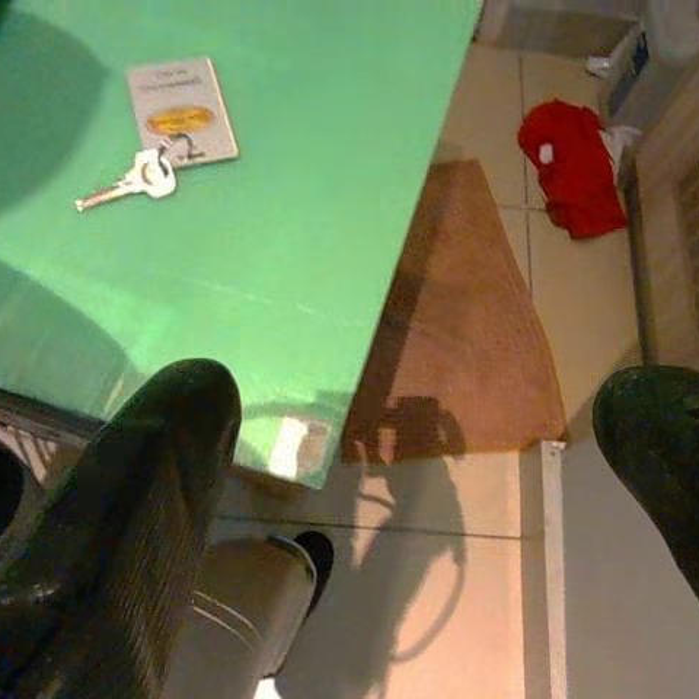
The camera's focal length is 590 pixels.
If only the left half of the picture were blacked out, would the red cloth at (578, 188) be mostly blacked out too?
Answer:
No
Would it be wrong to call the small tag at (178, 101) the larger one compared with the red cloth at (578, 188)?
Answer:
Yes
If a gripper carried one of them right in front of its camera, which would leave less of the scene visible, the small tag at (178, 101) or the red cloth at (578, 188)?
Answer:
The red cloth
